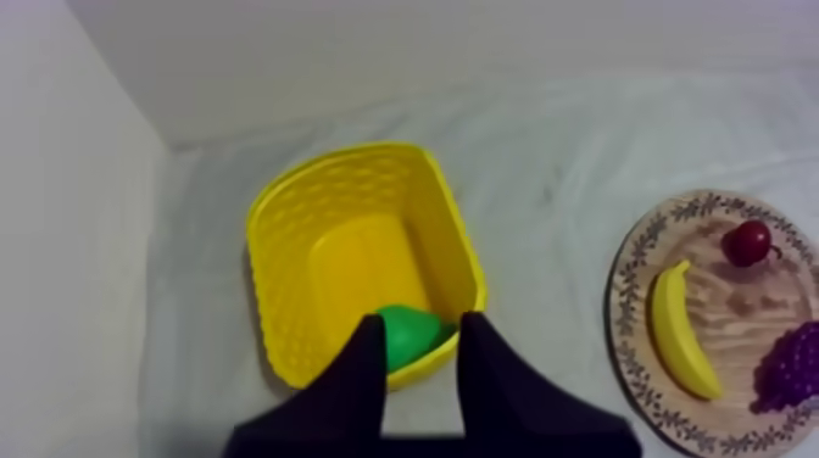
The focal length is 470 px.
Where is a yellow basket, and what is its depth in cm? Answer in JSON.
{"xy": [283, 280], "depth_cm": 47.3}
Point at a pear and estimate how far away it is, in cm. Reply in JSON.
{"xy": [414, 344], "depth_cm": 40.9}
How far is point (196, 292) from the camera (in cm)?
54.3
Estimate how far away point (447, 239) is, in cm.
43.9
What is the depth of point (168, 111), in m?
0.595
